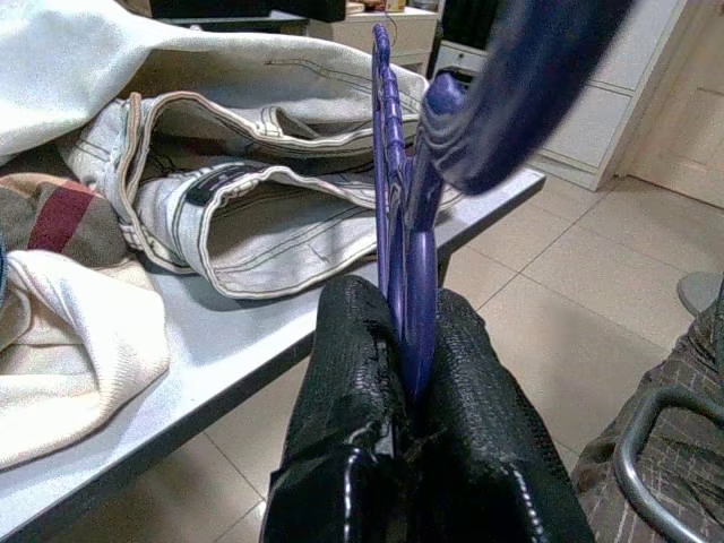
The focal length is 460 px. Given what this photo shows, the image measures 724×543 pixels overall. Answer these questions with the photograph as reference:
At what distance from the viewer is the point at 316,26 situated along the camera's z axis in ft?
3.276

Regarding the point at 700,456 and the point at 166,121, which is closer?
the point at 166,121

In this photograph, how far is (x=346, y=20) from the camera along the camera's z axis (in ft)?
3.428

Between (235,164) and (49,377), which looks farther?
(235,164)

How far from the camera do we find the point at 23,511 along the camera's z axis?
0.150 m

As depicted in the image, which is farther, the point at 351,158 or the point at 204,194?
the point at 351,158

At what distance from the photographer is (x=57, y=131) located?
0.288m

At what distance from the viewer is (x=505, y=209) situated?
1.284 ft

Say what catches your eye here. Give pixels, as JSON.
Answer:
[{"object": "purple hanger", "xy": [402, 226]}]

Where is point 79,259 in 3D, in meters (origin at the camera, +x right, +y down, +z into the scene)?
(-0.140, -0.005, 0.226)

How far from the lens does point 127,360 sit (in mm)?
181

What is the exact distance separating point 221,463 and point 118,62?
79.4cm

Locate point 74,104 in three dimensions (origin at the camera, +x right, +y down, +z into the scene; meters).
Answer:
(-0.179, -0.103, 0.284)

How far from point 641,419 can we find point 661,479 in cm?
8.6

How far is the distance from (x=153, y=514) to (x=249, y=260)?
2.475 ft

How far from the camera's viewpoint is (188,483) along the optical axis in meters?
0.840

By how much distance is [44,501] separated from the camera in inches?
6.06

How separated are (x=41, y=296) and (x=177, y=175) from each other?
0.101 m
